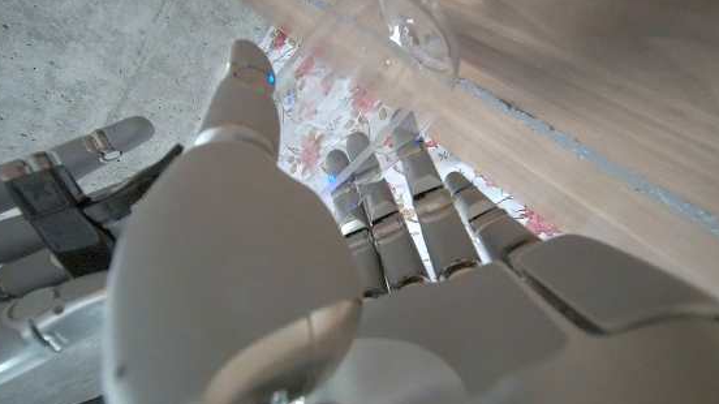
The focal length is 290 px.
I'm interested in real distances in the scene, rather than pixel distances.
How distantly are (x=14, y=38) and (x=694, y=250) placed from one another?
943 millimetres

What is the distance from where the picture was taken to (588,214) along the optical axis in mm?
275

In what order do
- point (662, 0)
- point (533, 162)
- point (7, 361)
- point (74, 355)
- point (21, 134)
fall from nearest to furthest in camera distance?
1. point (662, 0)
2. point (7, 361)
3. point (533, 162)
4. point (21, 134)
5. point (74, 355)

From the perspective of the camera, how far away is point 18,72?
540 mm

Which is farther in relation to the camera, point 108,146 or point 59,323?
point 108,146

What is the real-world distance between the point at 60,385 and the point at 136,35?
122.3cm

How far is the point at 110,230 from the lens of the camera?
15.1 centimetres

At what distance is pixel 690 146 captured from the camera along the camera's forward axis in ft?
0.412

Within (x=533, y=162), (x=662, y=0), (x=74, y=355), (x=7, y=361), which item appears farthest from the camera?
(x=74, y=355)

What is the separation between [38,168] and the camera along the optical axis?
0.481 ft

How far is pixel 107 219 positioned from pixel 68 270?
0.031 meters

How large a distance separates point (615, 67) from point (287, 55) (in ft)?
2.290

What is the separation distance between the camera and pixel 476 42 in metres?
0.171

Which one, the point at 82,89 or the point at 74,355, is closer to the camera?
the point at 82,89

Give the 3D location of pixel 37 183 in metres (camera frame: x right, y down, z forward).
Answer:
(-0.167, -0.009, 0.146)

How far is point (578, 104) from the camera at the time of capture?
0.506 ft

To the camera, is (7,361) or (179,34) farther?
(179,34)

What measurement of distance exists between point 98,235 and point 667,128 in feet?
0.888

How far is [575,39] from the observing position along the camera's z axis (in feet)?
0.398

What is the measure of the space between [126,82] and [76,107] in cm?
11.2

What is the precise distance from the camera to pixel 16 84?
1.788 ft

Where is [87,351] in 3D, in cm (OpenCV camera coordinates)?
(-100.9, 50.9, 102.3)

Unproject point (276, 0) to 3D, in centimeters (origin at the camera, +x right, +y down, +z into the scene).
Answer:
(-12.4, -27.4, 44.0)
